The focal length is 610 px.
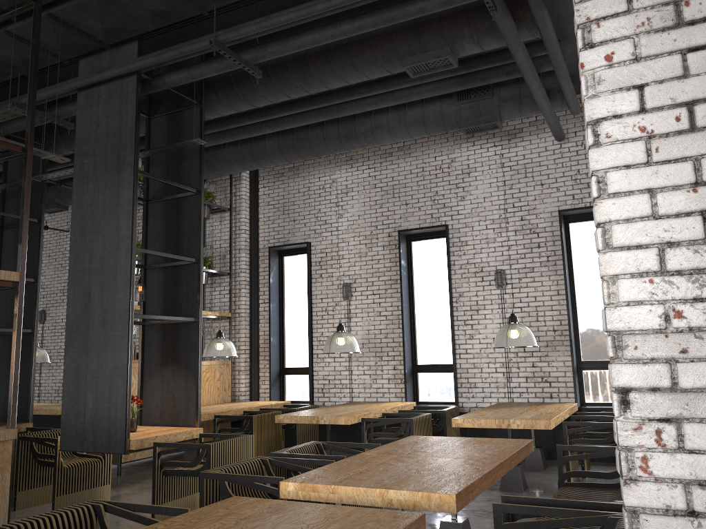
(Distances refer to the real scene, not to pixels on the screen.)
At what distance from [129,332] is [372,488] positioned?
10.7 feet

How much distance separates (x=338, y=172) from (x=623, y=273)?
8874 mm

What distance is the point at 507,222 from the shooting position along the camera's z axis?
29.0 feet

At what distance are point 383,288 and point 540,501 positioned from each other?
667 cm

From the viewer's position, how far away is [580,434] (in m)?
6.54

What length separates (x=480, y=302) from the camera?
29.0ft

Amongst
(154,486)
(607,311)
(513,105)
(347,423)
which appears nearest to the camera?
(607,311)

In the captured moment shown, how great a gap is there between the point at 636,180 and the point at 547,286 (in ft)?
23.8

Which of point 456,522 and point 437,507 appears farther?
point 456,522

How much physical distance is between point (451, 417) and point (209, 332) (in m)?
4.21

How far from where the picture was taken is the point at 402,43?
5.94 m

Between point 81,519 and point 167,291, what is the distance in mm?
3877

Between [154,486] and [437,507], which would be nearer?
[437,507]

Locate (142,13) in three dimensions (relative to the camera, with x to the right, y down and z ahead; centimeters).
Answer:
(-188, -214, 547)

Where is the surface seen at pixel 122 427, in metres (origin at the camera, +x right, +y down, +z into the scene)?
(-2.05, 1.56, 5.43)

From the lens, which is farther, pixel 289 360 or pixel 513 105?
pixel 289 360

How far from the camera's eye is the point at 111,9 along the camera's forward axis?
542cm

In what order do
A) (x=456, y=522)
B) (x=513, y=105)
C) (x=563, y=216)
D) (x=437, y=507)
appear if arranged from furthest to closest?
(x=563, y=216) > (x=513, y=105) > (x=456, y=522) > (x=437, y=507)

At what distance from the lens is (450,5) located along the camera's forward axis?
194 inches

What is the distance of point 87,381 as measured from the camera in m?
5.69

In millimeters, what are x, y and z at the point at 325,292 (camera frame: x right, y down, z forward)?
(-458, 663, 10023)

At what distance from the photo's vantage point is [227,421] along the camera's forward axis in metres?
7.97

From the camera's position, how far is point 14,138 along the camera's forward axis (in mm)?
8327
